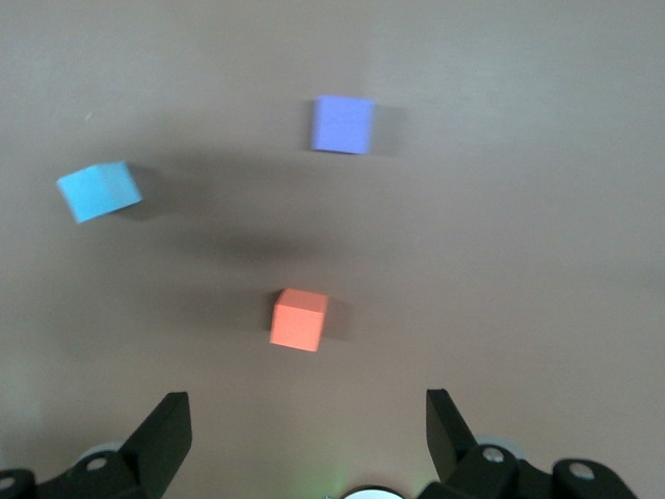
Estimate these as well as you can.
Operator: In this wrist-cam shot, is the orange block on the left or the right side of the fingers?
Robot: Left.
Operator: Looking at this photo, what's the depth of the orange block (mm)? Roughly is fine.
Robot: 535 mm.
